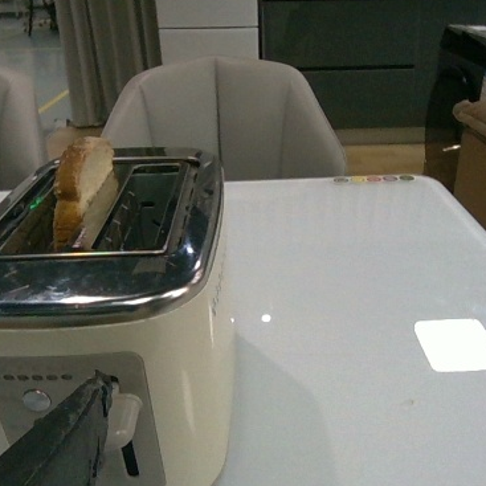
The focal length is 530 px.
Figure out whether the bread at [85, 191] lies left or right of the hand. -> left
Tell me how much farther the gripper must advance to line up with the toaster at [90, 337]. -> 4.8 in
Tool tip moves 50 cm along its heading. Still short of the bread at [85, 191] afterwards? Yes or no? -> no
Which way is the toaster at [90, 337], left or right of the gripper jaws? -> left
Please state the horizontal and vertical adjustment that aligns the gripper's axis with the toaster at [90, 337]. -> left: 3.5 in; down: 3.4 in
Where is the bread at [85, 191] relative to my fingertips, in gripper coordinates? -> left: 4.9 in; down: 2.4 in; forward: 9.5 in
